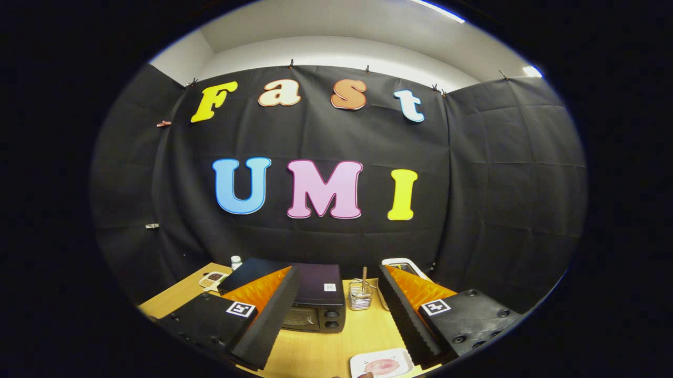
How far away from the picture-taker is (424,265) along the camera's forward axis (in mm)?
958

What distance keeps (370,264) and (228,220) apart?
32.17 inches

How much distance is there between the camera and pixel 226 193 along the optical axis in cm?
75.2

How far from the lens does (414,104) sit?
2.960 ft

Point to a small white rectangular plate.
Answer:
[381, 364]

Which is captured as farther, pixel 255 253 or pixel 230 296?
pixel 255 253

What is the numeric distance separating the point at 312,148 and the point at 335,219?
423mm

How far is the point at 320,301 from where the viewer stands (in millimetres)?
332

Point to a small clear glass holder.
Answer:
[360,295]

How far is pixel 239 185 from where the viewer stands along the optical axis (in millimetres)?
765

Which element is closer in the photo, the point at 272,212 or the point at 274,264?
the point at 274,264

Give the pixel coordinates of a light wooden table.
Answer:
(315, 352)

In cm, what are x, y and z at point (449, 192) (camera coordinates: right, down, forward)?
(70.4, -2.3, 96.8)

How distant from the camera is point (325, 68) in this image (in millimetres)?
800

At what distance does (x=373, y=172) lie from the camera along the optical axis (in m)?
0.88

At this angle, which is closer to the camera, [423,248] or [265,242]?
[265,242]

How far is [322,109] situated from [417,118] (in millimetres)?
591

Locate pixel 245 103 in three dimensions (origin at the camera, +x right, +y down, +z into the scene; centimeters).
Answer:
(-55.2, -61.0, 73.9)

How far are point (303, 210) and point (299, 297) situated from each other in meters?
0.53

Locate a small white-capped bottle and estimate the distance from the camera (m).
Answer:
[235,262], 0.497 m

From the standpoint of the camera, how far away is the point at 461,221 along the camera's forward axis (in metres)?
0.87

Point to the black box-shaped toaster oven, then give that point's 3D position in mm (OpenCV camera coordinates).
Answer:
[315,302], at (-60, 286, 328)

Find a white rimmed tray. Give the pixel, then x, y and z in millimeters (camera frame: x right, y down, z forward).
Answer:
(405, 265), at (247, 308, 584)
